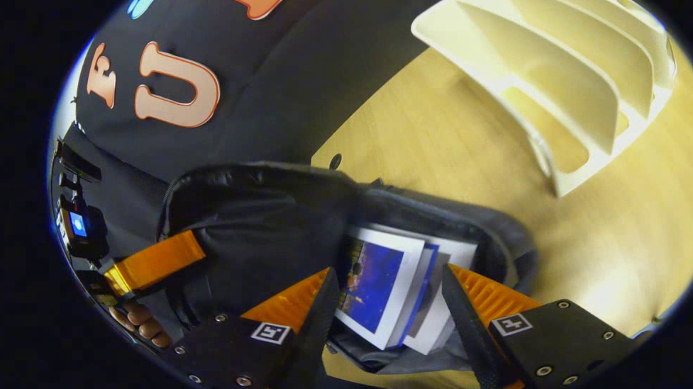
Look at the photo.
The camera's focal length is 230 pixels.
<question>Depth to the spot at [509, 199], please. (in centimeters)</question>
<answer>21.6 centimeters</answer>
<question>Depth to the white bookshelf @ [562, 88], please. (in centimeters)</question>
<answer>15.2 centimeters</answer>
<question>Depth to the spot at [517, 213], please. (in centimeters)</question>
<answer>20.6 centimeters</answer>
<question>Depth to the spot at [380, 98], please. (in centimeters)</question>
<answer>54.5 centimeters</answer>
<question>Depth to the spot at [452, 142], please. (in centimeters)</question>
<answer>31.2 centimeters</answer>
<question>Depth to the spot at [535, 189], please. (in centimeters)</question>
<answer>19.3 centimeters</answer>
